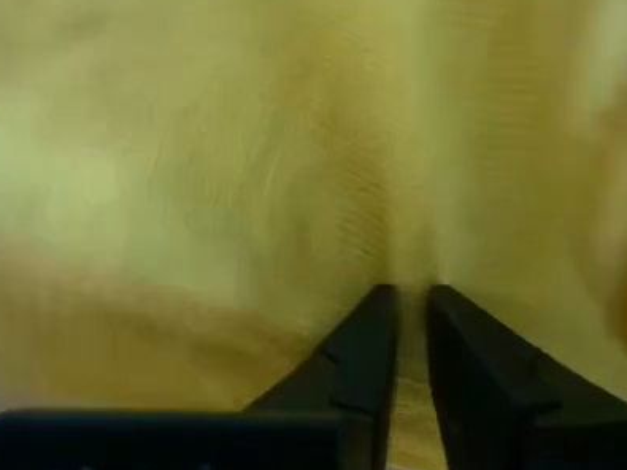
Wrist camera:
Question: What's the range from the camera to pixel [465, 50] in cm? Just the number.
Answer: 12.1

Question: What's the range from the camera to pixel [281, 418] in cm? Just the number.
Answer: 3.6

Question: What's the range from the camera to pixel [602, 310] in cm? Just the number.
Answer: 12.0

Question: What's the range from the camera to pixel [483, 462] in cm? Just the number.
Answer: 6.7

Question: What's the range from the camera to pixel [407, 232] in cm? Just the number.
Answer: 11.1

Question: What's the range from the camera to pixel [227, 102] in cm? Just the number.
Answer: 10.9

